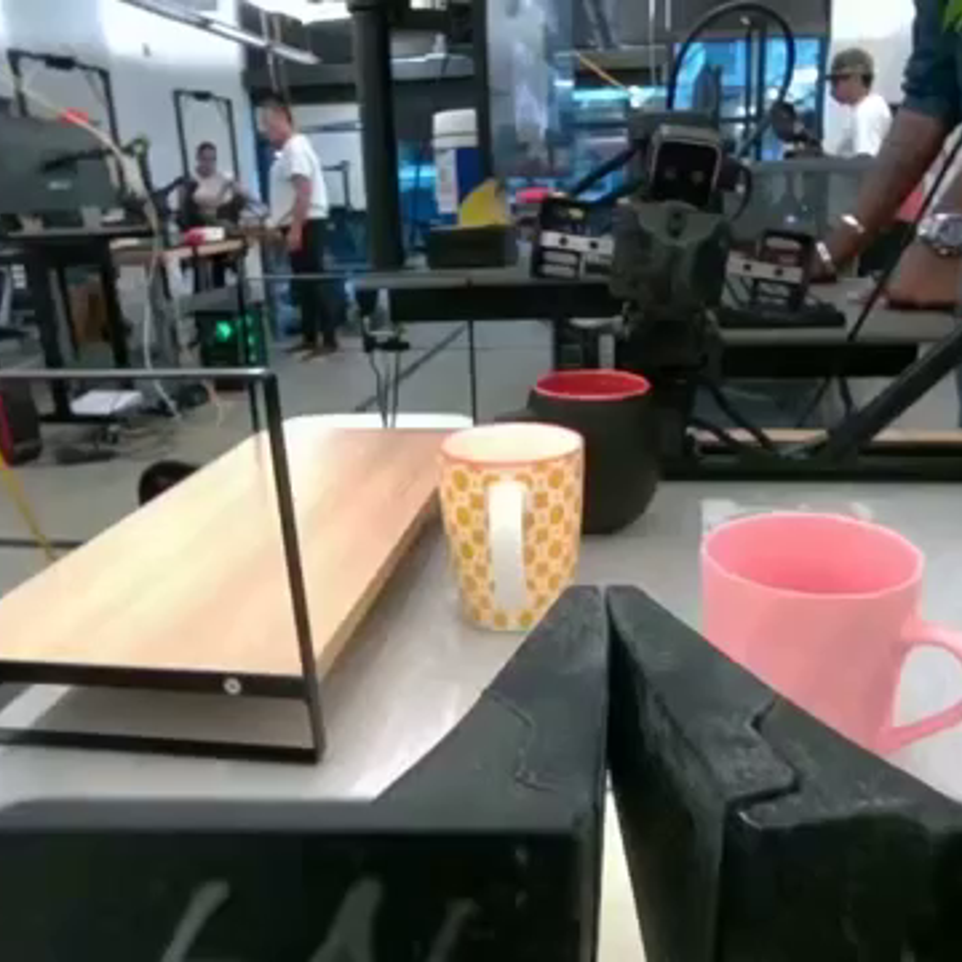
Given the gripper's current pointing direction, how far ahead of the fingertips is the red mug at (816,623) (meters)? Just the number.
0.195
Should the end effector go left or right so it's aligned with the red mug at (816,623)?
right
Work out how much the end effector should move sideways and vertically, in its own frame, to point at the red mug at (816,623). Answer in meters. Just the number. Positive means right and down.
0.101, 0.105
